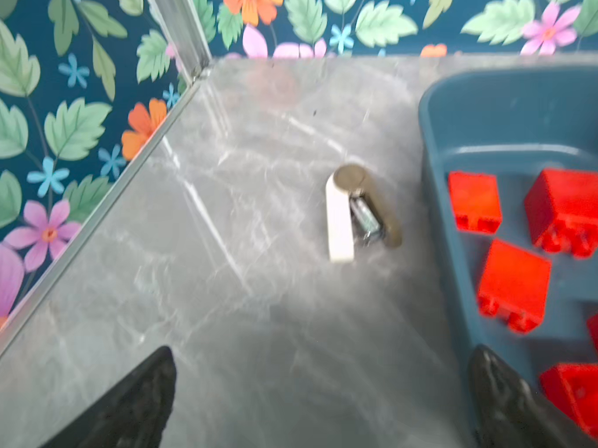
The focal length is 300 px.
What translation, sideways and vertical only, points the jaws at the teal bin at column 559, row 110? Give it in cm. Tell me briefly. 17.8 centimeters right and 3.9 centimeters up.
How far apart sideways are the gripper tips and the red legos, and in what direction? Give it in cm. Tell me briefly. 10.5 centimeters right, roughly.
In the approach direction, what's the distance between the fingertips and the red legos? Give it in cm. Tell me briefly. Estimated 6.7 centimeters.
